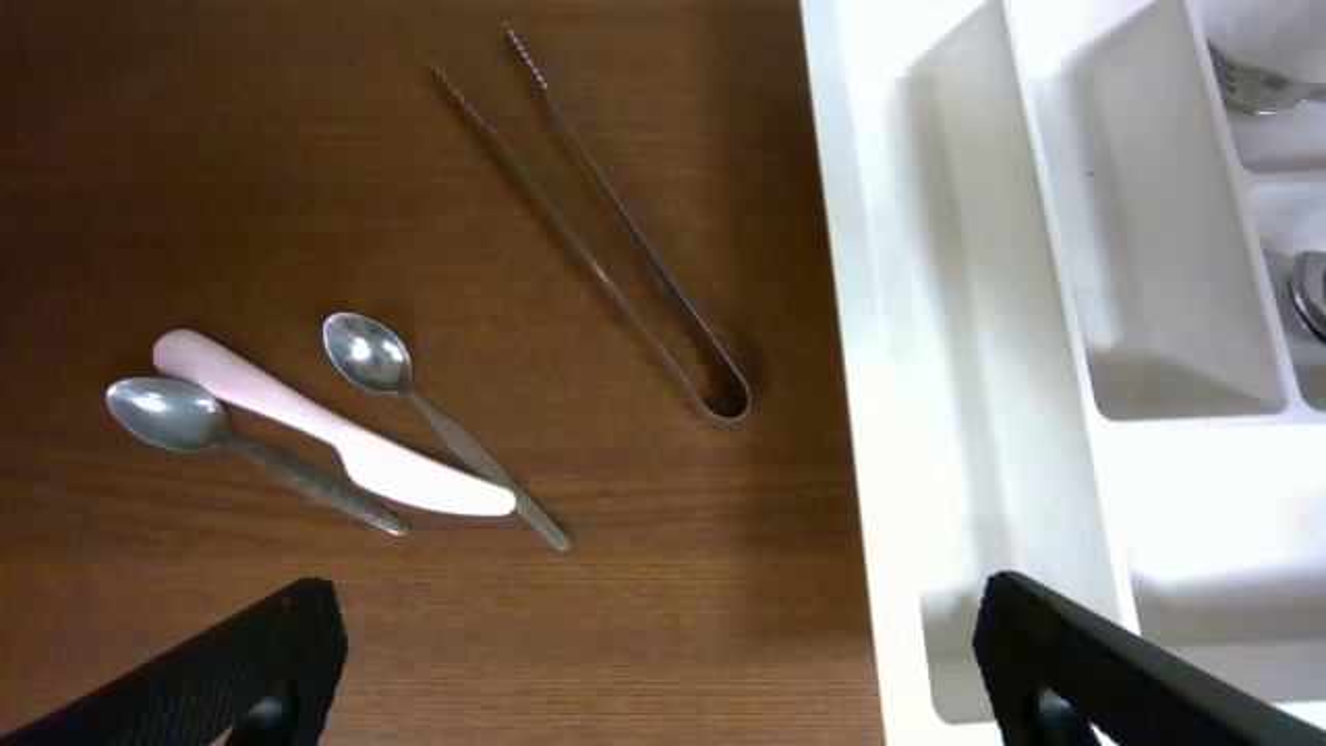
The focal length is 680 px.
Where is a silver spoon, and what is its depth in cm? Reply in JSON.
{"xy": [365, 349], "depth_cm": 28.2}
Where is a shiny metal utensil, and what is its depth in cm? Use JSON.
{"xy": [726, 413], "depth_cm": 29.9}
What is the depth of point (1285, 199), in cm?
28.7
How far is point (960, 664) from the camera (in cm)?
27.6
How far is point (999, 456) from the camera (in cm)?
29.5
